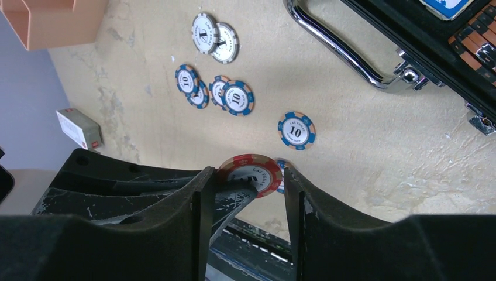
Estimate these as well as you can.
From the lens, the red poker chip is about 15 cm away.
